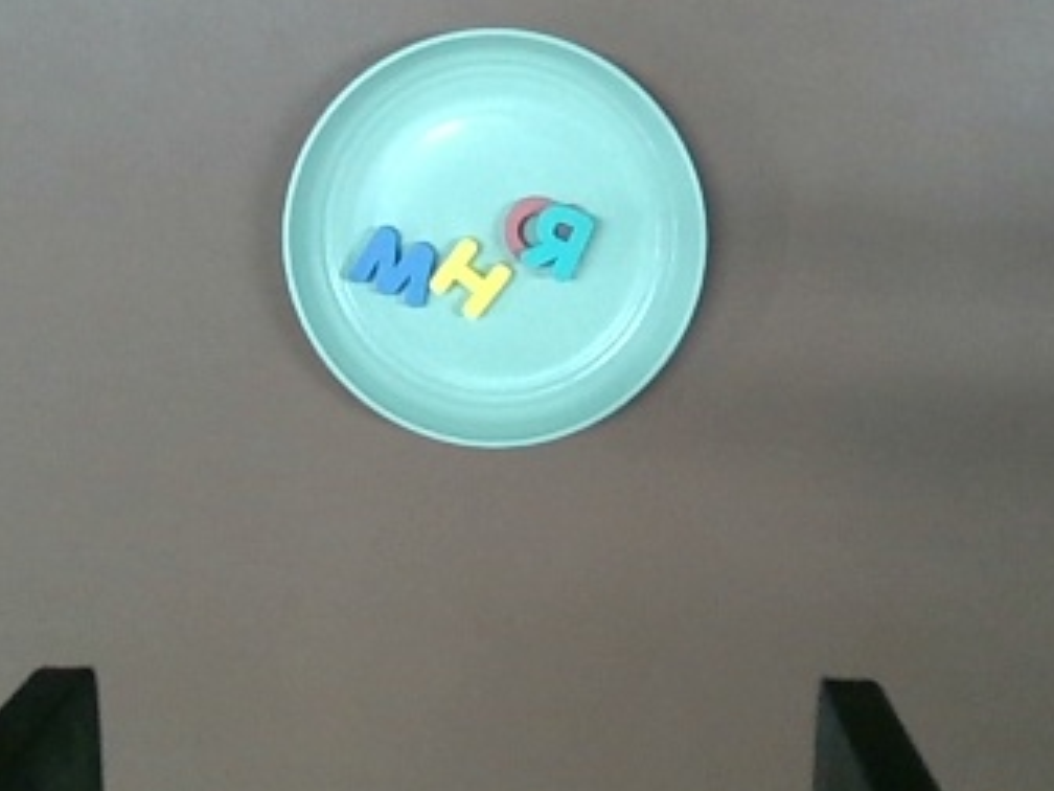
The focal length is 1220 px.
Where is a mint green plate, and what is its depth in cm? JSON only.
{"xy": [468, 123], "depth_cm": 58.3}
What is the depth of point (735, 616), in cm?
63.6
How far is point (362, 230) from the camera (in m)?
0.59
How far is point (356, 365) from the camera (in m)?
0.59
